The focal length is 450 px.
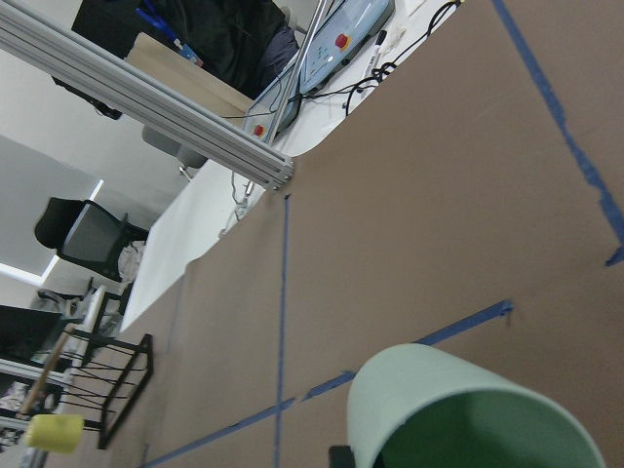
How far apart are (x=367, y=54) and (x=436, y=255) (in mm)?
630

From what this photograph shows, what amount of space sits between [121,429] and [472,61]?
945mm

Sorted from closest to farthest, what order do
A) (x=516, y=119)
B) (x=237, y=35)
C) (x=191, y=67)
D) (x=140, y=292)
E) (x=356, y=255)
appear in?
(x=516, y=119), (x=356, y=255), (x=191, y=67), (x=237, y=35), (x=140, y=292)

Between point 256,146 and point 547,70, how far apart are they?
0.435m

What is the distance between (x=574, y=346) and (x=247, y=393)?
0.427 metres

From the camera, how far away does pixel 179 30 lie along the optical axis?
1483 millimetres

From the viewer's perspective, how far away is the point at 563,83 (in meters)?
0.394

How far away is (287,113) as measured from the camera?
1.131 meters

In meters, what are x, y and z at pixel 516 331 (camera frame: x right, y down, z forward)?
(0.152, 0.074, 0.337)

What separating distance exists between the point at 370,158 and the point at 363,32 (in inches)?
18.68

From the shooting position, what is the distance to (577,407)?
0.284m

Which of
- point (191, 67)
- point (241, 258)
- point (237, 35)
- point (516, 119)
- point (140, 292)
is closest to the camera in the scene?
point (516, 119)

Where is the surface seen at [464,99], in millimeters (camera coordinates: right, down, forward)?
(164, -144, 489)

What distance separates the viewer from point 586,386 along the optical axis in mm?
285

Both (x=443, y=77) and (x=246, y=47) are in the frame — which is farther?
(x=246, y=47)

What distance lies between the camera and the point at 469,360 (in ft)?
1.178

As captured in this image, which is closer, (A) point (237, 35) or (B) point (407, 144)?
(B) point (407, 144)

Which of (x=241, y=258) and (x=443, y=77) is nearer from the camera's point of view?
(x=443, y=77)

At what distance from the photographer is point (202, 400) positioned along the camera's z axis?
2.305ft

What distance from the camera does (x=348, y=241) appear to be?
0.559 m

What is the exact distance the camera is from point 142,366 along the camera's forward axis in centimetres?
98.7

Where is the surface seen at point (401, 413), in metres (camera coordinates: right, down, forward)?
(0.034, 0.070, 0.175)

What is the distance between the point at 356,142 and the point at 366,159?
5.0cm
